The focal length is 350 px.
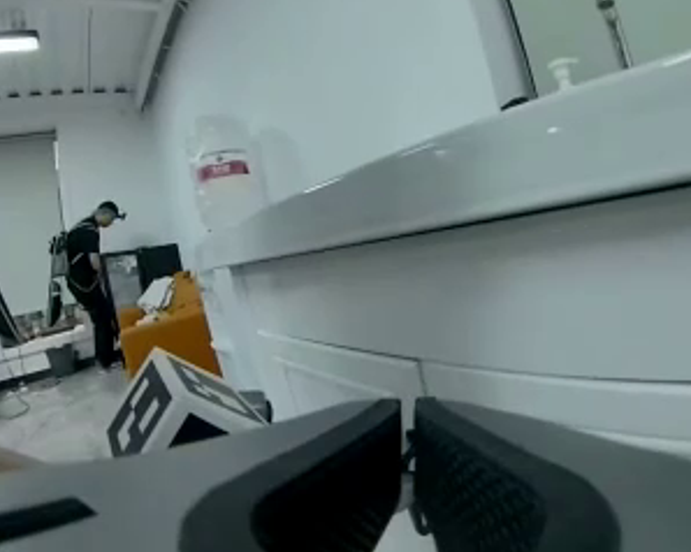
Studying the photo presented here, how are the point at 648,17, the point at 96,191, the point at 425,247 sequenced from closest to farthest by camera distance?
the point at 425,247
the point at 648,17
the point at 96,191

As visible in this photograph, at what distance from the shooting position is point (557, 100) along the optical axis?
11.8 centimetres

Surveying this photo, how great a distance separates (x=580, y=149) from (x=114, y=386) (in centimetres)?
318.4

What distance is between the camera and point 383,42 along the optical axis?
77.6cm

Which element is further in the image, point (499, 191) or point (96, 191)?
point (96, 191)

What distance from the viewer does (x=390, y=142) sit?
84.1 centimetres

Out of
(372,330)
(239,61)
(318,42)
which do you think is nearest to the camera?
(372,330)

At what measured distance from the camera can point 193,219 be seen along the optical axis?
2.627m

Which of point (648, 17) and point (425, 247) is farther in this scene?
point (648, 17)

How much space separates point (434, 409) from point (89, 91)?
182.42 inches

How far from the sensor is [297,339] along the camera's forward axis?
39.6 cm

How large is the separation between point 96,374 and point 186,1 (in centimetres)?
315.8

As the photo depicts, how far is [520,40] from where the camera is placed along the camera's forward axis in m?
0.636

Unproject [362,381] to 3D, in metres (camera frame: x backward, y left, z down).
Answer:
(-0.321, -0.014, 0.097)

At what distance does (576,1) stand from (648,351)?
800mm

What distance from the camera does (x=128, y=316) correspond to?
2791 millimetres

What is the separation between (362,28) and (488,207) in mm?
918

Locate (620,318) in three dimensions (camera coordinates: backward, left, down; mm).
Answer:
(-138, -130, 24)

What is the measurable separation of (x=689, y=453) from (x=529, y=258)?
13.6cm

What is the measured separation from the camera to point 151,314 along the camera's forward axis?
2730mm

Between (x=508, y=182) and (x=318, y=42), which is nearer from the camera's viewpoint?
(x=508, y=182)

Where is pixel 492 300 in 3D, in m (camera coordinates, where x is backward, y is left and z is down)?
(-0.194, -0.085, 0.016)

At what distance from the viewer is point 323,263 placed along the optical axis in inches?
12.68
